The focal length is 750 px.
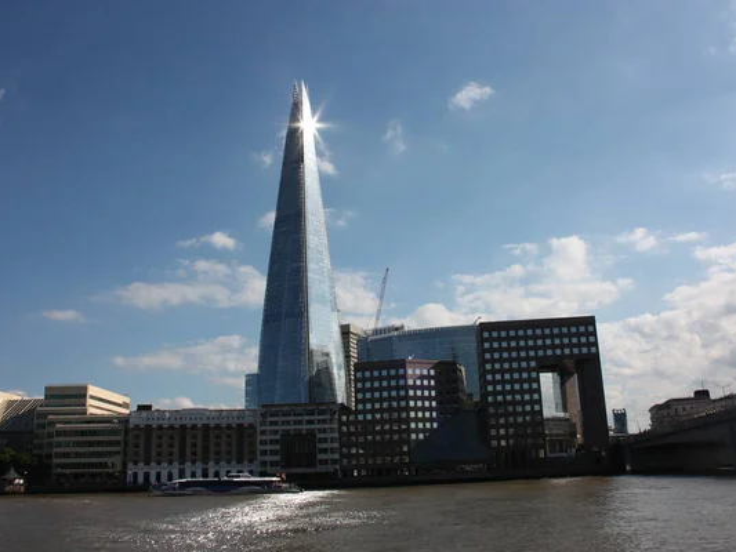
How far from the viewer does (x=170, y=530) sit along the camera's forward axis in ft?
227

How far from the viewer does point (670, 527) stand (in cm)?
5559

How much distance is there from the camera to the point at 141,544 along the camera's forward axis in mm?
57282

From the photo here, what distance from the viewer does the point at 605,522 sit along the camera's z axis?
198ft

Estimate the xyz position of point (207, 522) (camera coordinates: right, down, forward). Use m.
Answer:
(-16.60, 25.60, 77.93)

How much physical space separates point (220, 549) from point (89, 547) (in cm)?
1044

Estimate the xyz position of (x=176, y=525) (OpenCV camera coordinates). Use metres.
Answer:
(-19.12, 24.89, 74.94)

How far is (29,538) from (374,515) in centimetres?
3208

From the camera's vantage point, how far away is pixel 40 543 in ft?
195

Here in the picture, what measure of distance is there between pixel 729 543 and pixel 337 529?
30877mm

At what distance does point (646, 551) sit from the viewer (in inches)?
1773

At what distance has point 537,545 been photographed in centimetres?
4854

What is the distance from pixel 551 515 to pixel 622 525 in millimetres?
9744

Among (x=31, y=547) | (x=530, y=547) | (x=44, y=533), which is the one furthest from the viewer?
(x=44, y=533)

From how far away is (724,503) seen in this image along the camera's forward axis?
7127 centimetres

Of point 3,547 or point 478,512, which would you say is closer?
point 3,547

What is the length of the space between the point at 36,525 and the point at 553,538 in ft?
174

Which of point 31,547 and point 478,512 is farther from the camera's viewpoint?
point 478,512

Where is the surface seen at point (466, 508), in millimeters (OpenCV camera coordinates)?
(10349, 24616, 79347)

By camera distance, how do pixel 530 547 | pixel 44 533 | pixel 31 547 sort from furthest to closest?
pixel 44 533 > pixel 31 547 > pixel 530 547

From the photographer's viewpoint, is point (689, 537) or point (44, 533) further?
point (44, 533)

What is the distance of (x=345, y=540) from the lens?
55675 mm

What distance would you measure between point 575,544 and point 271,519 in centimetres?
3836
